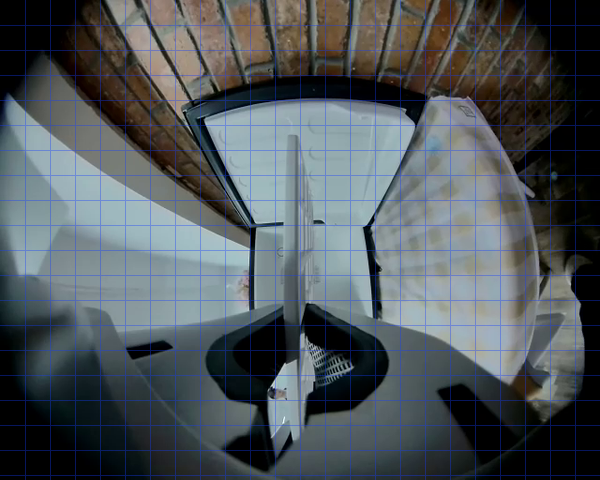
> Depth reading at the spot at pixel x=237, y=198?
41.8 cm
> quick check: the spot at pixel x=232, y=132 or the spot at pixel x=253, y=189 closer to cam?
the spot at pixel x=232, y=132
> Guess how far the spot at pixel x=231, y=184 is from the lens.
36.5 cm
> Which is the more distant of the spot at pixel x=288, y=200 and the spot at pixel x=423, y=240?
the spot at pixel x=423, y=240
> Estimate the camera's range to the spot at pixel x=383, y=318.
48.5 cm
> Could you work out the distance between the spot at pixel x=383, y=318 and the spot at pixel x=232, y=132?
76.5 cm
